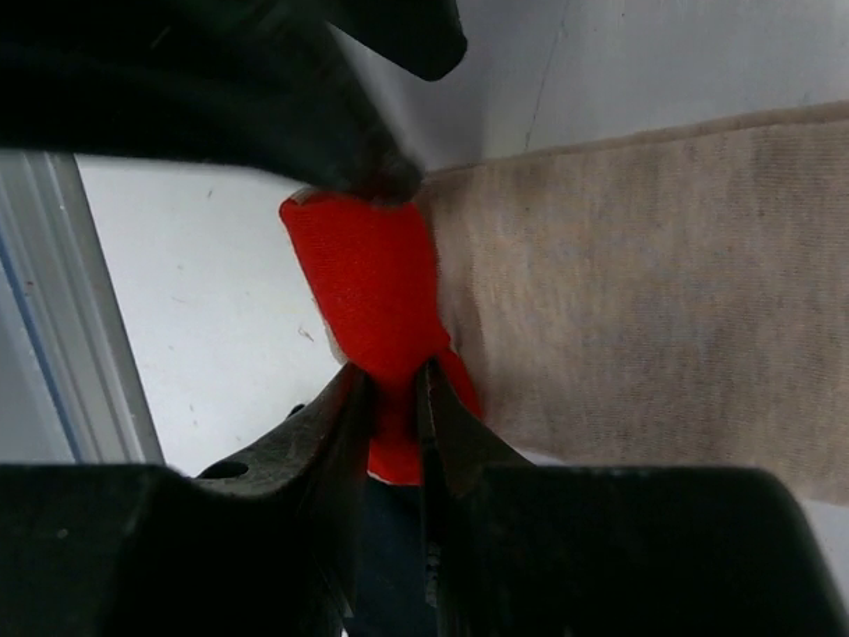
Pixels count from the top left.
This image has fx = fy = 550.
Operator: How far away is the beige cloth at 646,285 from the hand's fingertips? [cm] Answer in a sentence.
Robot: The distance from the fingertips to the beige cloth at 646,285 is 6.7 cm.
